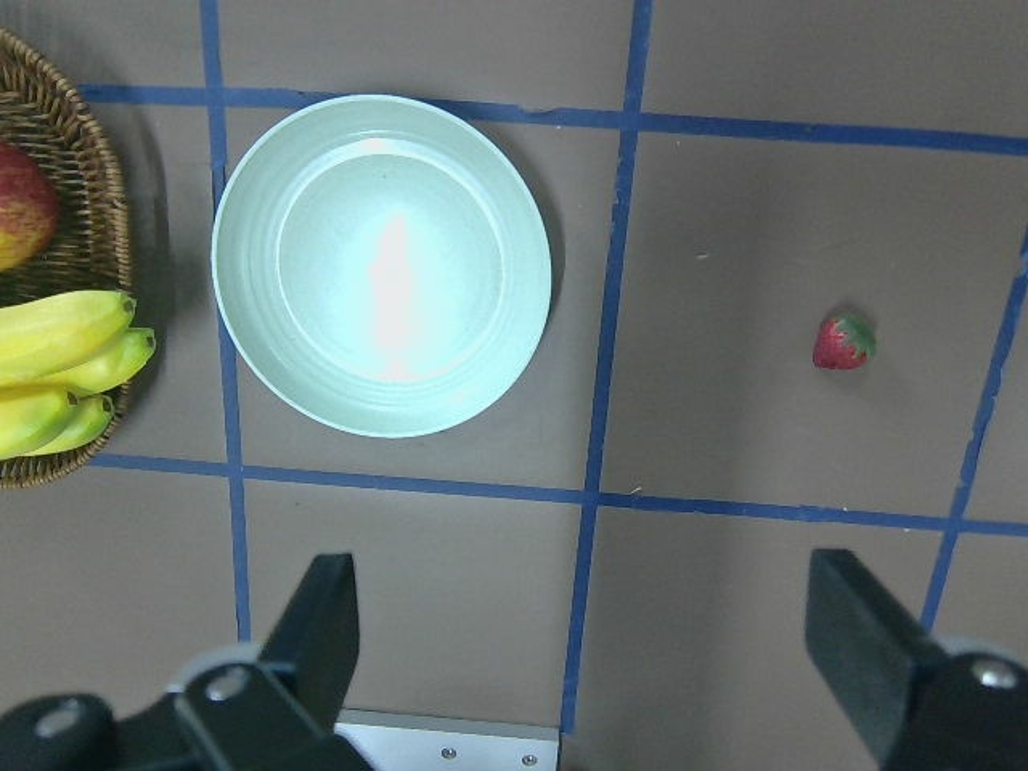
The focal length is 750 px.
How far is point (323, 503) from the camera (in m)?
0.503
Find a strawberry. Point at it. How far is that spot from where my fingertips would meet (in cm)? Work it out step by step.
Where the fingertips would meet: pixel (581, 565), depth ≈ 15.9 cm
Strawberry: pixel (844, 346), depth ≈ 42.4 cm
Forward = object depth − fingertip depth = 42.4 − 15.9 = 26.5 cm
Right of the fingertips ≈ 16.8 cm
Down from the fingertips ≈ -6.0 cm
Total distance = √(forward² + right² + down²) = √(26.5² + 16.8² + (-6.0)²) = 31.9 cm
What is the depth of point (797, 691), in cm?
53.6
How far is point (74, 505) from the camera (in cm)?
51.2
